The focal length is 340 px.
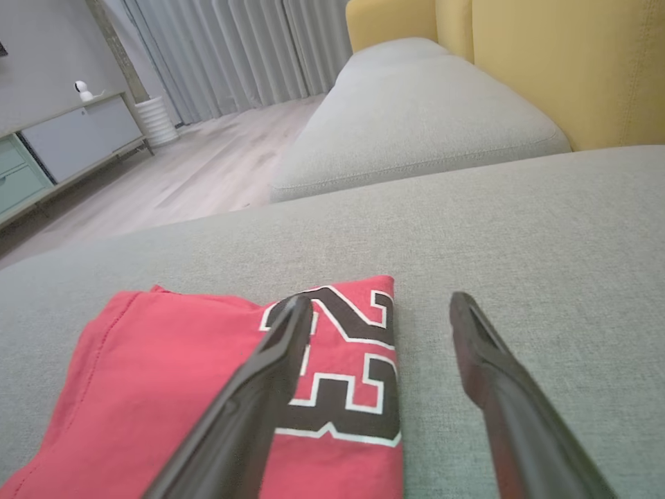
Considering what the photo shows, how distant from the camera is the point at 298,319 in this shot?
0.097 meters

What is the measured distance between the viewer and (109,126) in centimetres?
262.4

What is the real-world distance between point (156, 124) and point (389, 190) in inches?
131.47

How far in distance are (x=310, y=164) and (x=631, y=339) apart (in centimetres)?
56.5

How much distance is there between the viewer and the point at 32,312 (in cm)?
38.0

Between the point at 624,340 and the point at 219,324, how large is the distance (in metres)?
0.235

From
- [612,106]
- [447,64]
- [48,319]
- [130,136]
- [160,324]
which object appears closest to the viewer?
[160,324]

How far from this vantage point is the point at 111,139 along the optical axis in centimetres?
262.8

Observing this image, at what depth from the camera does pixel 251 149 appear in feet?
7.806

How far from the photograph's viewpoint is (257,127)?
2927 millimetres

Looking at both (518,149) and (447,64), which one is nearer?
(518,149)

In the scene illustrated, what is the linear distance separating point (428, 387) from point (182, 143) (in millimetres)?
3368

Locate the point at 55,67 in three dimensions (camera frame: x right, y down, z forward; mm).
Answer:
(-1974, -1296, 2693)

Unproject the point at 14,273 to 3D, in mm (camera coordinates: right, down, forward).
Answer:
(-448, 35, 521)

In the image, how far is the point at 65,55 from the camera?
9.152 feet

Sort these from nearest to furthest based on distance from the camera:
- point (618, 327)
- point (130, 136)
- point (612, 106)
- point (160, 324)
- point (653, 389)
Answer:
point (653, 389), point (618, 327), point (160, 324), point (612, 106), point (130, 136)

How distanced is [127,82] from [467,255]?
3.690 meters

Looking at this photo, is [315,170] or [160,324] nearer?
[160,324]

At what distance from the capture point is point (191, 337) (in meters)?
0.215

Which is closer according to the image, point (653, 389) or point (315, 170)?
point (653, 389)

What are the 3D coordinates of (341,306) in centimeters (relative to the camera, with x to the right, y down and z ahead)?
(0.5, 3.3, 19.8)

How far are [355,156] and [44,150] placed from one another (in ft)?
7.540

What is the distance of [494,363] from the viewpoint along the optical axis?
74mm
